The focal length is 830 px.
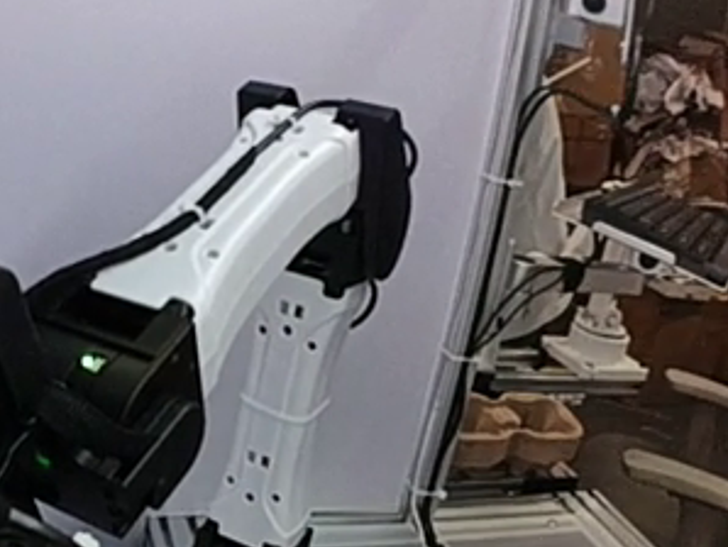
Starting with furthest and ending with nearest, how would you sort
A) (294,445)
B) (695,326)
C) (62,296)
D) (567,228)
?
(695,326) → (567,228) → (294,445) → (62,296)

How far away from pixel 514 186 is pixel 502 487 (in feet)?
1.33

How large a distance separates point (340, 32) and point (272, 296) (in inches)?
11.70

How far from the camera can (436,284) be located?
2.689 feet

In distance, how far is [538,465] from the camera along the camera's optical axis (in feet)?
3.41

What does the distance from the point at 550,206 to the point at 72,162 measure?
45.3 cm

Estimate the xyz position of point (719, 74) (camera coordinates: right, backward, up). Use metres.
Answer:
(1.839, -3.965, 1.019)

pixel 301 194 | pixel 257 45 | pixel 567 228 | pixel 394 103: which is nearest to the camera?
pixel 301 194

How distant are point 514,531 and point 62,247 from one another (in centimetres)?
58.3

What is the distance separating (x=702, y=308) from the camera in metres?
3.59

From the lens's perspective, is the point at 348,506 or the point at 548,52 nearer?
the point at 548,52

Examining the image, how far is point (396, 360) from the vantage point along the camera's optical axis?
0.83 metres

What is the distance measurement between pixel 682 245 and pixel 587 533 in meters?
0.41

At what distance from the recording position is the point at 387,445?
861 millimetres

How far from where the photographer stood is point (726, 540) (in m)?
1.38

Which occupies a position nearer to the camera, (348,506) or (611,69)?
(611,69)

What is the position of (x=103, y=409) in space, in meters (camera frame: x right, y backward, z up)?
(-0.088, -0.271, -0.046)

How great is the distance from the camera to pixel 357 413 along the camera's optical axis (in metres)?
0.84

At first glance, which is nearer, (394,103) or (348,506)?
(394,103)

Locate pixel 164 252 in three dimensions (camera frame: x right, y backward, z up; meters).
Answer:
(-0.083, -0.341, 0.009)

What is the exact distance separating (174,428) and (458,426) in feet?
2.02

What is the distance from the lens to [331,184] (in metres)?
0.43

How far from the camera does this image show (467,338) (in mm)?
837
